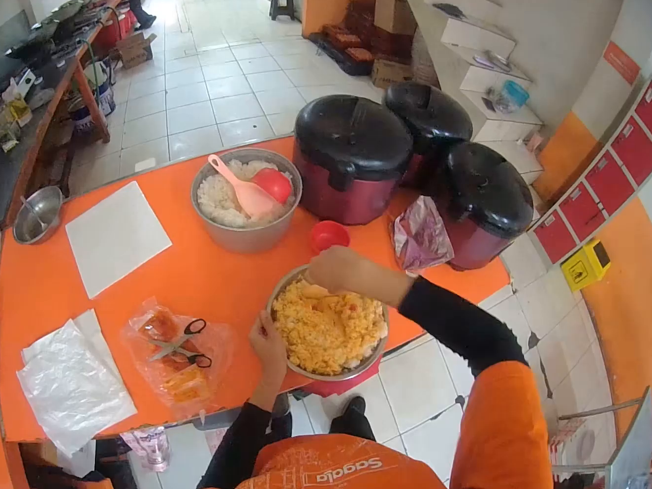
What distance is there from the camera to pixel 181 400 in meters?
0.48

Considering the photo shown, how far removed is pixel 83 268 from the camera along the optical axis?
582mm

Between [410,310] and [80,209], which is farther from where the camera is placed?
[80,209]

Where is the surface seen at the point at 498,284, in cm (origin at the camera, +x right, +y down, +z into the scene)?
(49.7, 10.5, 75.6)

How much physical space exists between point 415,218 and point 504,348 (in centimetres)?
43.6

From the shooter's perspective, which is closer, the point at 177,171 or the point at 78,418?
the point at 78,418

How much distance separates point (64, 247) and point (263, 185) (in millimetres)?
601

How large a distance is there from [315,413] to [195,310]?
100.3 cm

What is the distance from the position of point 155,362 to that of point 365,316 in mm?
430

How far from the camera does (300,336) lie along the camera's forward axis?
0.53 metres

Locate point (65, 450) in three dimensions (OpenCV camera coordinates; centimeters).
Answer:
(-50.3, 41.5, 31.8)

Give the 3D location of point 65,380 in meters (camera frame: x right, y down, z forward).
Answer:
(-0.566, 0.302, 0.426)

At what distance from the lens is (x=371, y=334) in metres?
0.55

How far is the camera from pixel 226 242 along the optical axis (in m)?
0.67

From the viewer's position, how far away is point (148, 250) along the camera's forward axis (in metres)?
0.63

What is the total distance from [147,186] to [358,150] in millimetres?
574

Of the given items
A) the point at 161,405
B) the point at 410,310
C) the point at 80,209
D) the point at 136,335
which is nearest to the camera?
the point at 410,310

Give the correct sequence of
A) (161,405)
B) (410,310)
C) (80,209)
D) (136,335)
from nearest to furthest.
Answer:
(410,310) < (161,405) < (136,335) < (80,209)

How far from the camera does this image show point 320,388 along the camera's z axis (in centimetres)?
102.4

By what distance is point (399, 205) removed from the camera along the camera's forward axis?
2.659ft

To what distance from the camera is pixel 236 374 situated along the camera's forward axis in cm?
52.6

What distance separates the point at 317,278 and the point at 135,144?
231.4 cm

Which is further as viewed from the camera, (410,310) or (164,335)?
(164,335)
